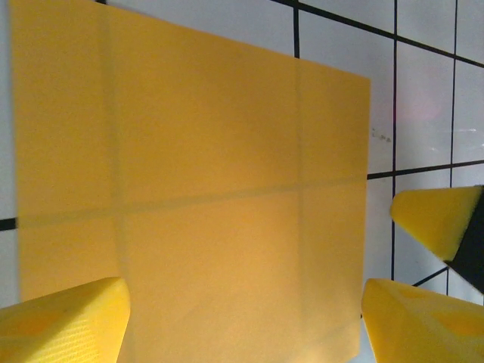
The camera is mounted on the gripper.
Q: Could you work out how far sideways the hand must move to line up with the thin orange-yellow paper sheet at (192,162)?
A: left: 0.9 in
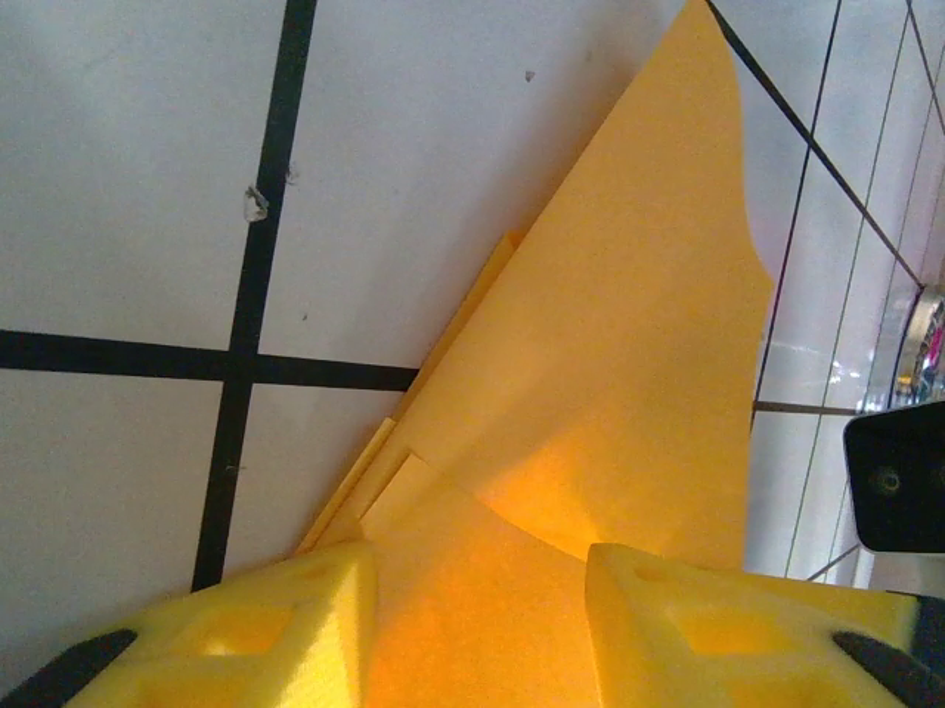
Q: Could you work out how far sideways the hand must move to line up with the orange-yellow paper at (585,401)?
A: right: 0.9 in
